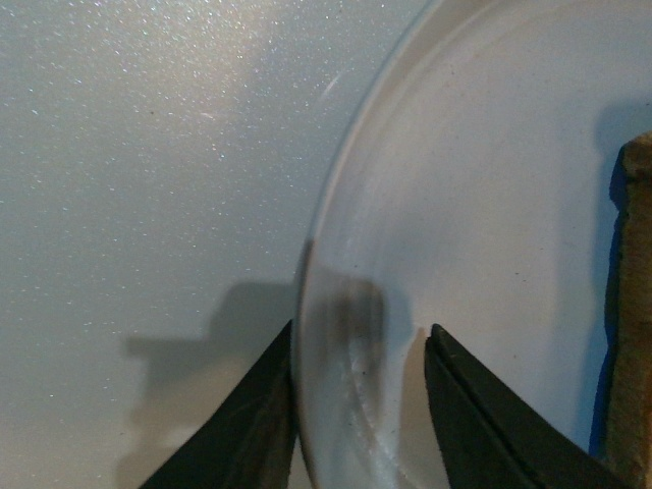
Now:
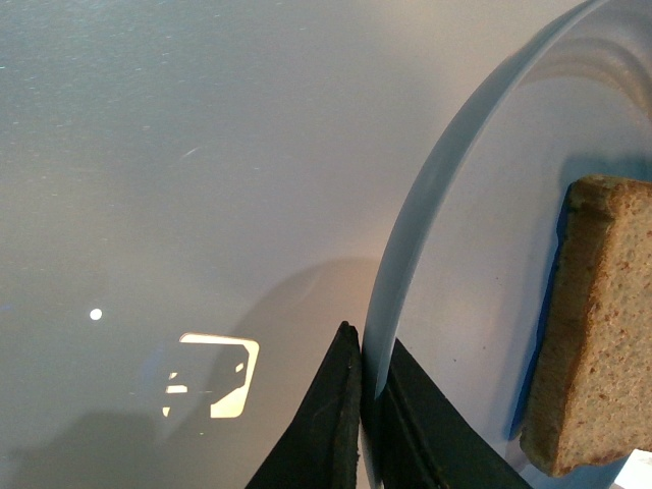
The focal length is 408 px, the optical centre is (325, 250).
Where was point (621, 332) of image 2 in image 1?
out of view
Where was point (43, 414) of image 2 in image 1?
out of view
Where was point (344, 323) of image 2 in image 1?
on the gripper
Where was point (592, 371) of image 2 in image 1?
out of view
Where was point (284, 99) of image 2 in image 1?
out of view
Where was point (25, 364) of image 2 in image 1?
out of view
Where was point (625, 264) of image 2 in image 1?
out of view
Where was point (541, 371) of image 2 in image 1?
moved
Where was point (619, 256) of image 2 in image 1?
out of view
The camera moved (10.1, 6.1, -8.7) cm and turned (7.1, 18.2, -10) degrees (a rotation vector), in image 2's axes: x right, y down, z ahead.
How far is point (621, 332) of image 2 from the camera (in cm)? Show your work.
Match in image 1: out of view, so can't triangulate
Depth ~ 14.1 cm
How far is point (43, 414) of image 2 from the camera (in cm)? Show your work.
Match in image 1: out of view, so can't triangulate
Depth ~ 19.8 cm
